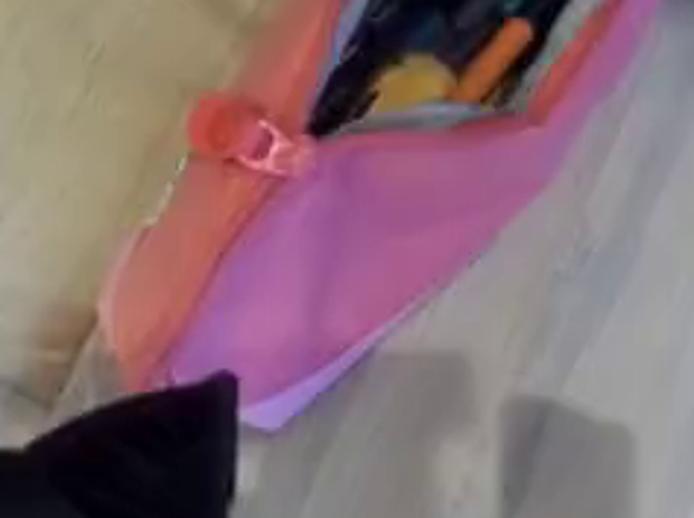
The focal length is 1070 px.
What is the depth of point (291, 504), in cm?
36.2
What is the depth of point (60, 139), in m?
0.375
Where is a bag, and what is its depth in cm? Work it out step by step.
Pixel: (335, 206)
Opposite edges: (275, 32), (513, 213)
Size in the image = sqrt((513 - 275)^2 + (213 - 32)^2) = 299 px
True size ≈ 8.6 cm
Distance from the camera = focal length * true size / size in the image = 1070 * 8.6 / 299 = 30.8 cm
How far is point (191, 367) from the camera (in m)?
0.314
